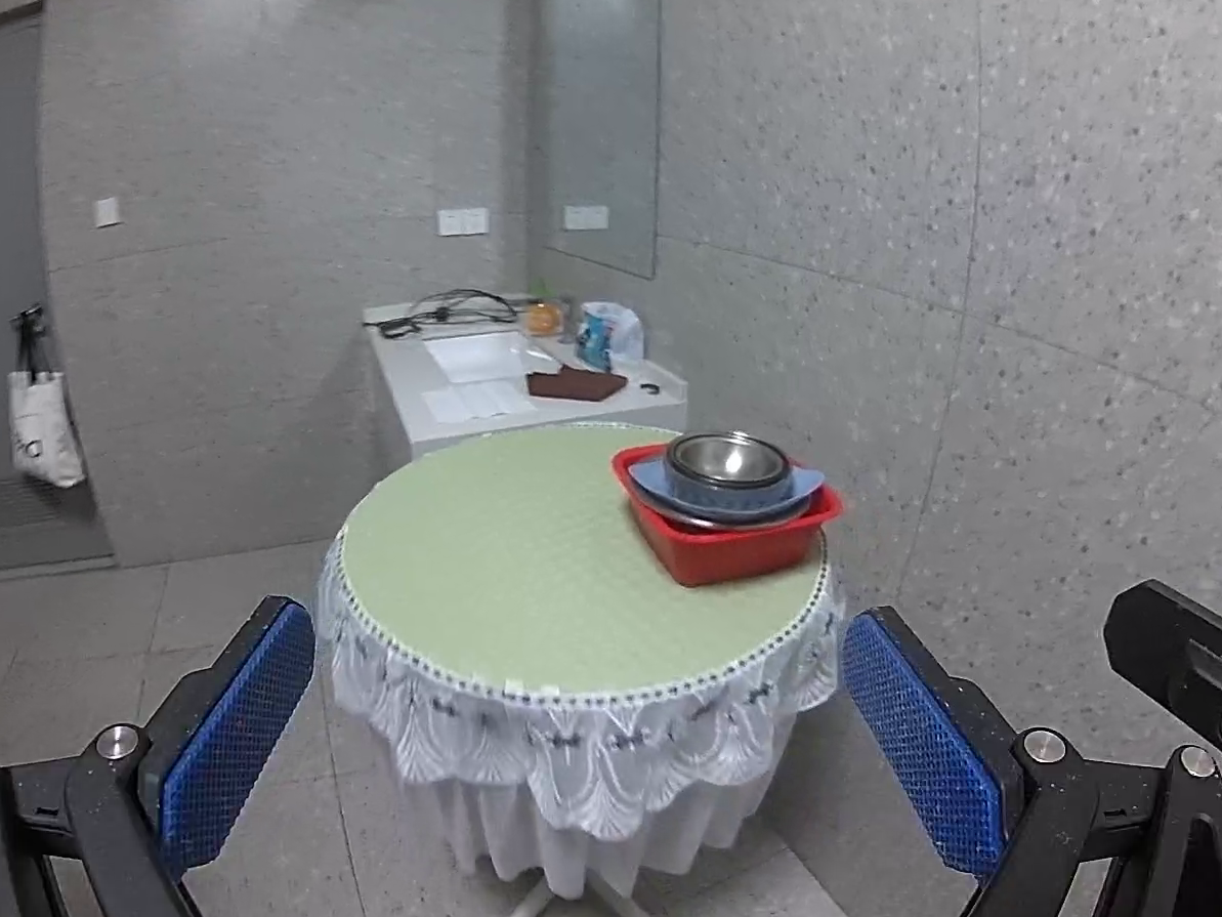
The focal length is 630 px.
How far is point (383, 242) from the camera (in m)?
2.051
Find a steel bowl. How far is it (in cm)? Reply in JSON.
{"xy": [729, 468], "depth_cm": 68.9}
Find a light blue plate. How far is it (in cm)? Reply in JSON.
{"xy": [650, 473], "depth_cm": 69.3}
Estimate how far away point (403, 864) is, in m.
1.090
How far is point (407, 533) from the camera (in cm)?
72.8
